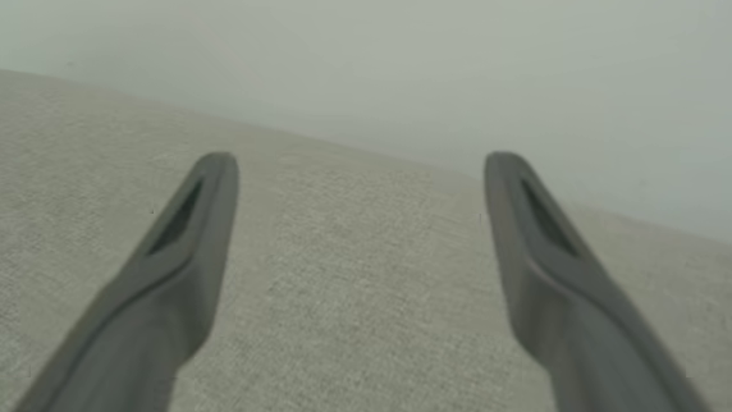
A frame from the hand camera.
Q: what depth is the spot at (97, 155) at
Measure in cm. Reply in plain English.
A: Along the camera's viewing axis, the spot at (97, 155) is 37.4 centimetres out.
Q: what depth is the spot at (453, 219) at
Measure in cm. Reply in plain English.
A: Along the camera's viewing axis, the spot at (453, 219) is 32.9 centimetres out.
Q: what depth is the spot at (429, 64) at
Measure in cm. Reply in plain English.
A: Along the camera's viewing axis, the spot at (429, 64) is 52.0 centimetres out.
